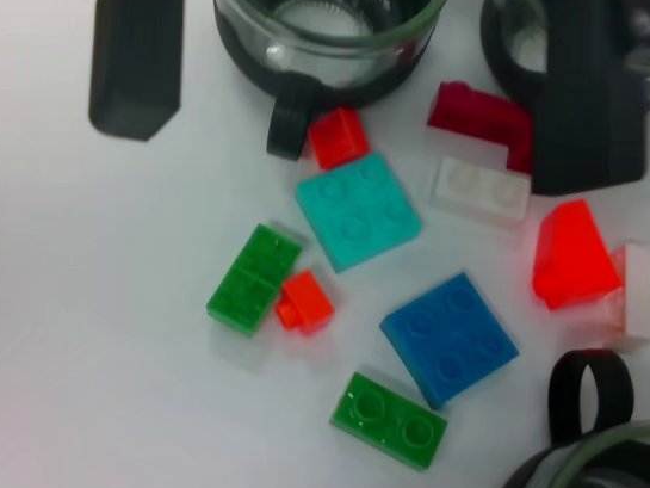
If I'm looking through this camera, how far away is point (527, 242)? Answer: around 24.9 centimetres
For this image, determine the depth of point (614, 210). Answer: around 25.7 centimetres
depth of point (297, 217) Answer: around 24.3 centimetres
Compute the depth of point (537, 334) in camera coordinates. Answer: around 23.7 centimetres
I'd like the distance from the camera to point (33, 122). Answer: around 24.3 centimetres
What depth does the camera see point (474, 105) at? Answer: around 25.0 centimetres
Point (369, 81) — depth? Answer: around 23.2 centimetres
